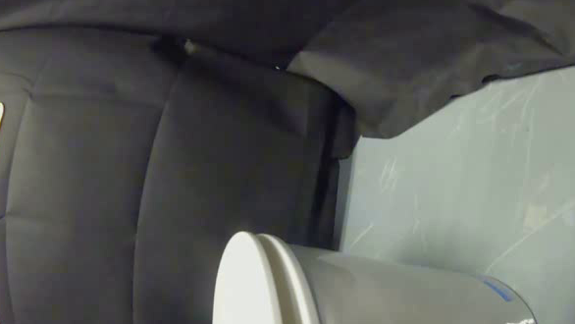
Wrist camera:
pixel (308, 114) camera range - 82 cm
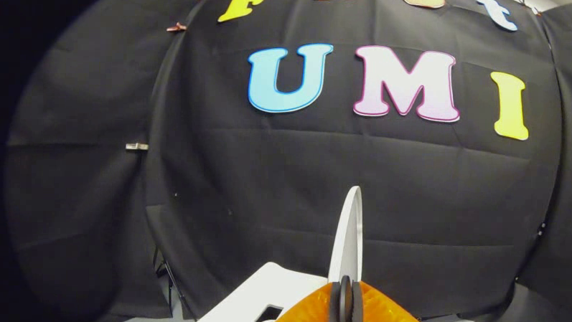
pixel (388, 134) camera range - 68 cm
